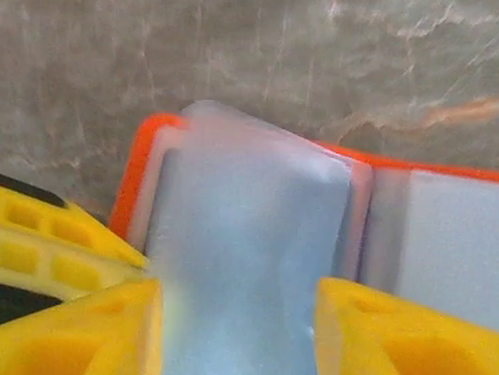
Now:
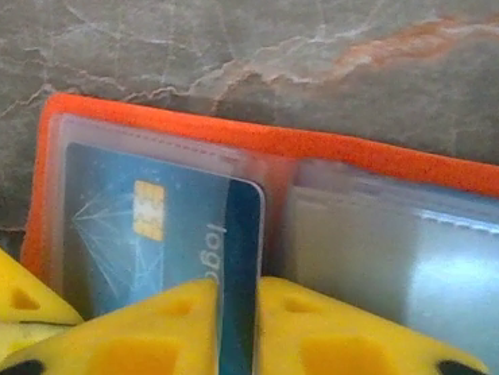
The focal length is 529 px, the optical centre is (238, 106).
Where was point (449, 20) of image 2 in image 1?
[491, 101]
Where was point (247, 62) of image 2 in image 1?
[363, 115]
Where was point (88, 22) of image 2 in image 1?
[240, 83]
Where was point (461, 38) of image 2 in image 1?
[498, 110]
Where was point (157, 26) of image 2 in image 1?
[297, 90]
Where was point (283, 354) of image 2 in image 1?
on the gripper
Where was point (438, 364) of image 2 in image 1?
on the gripper
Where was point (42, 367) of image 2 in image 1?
on the gripper
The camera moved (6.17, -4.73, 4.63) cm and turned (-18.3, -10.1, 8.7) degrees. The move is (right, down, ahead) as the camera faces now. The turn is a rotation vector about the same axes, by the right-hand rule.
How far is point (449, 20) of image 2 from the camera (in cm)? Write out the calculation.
In image 1: (491, 101)
Lens distortion: small
Corrected for the turn = (491, 101) rotated by (18.3, 10.1, -8.7) degrees = (624, -141)
Disparity in x = 624 - 449 = 175 px
Pixels from centre = 624 - 238 = 386 px
Depth = (focal length × move right - pixels from centre × move ahead) / disparity = (529 × 6.17 - 386 × 4.63) / 175 = (3263.93 - 1787.18) / 175 = 1476.75 / 175 = 8.4 cm
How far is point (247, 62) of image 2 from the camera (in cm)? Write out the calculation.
In image 1: (363, 115)
Lens distortion: small
Corrected for the turn = (363, 115) rotated by (18.3, 10.1, -8.7) degrees = (464, -93)
Disparity in x = 464 - 247 = 217 px
Pixels from centre = 464 - 238 = 226 px
Depth = (focal length × move right - pixels from centre × move ahead) / disparity = (529 × 6.17 - 226 × 4.63) / 217 = (3263.93 - 1046.38) / 217 = 2217.55 / 217 = 10.2 cm
